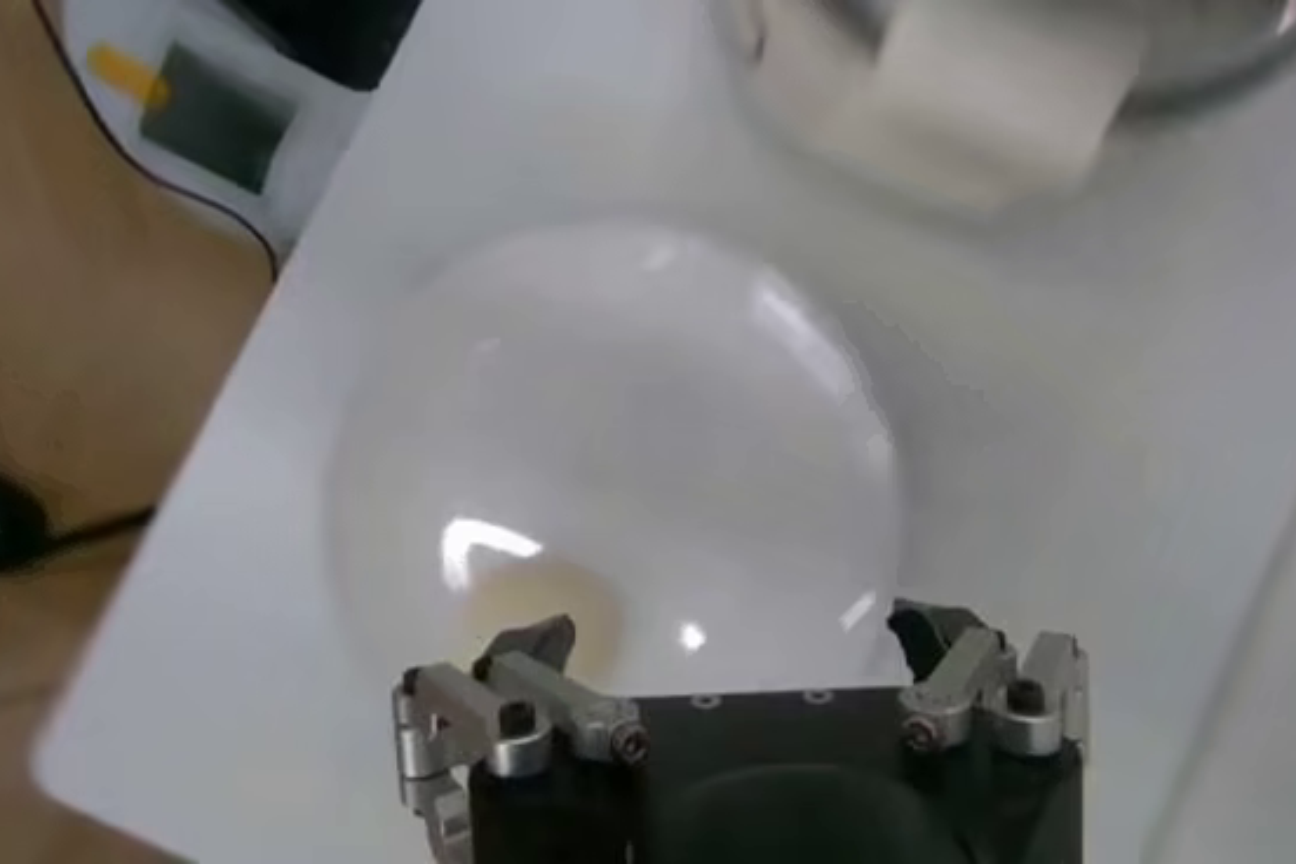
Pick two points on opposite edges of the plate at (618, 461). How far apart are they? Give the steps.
Physical size ≈ 31.1 cm
Edges: (334, 459), (895, 459)
Size in pixels = 895 − 334 = 561 px
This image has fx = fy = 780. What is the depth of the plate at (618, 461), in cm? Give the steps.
Distance from the camera = focal length × physical size / size in pixels = 780 × 31.1 / 561 = 43.2 cm
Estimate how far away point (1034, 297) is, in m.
0.47
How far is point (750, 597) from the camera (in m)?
0.44
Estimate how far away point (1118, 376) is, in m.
0.47
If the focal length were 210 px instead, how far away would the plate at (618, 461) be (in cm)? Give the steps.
Distance from the camera = focal length × physical size / size in pixels = 210 × 31.1 / 561 = 11.6 cm
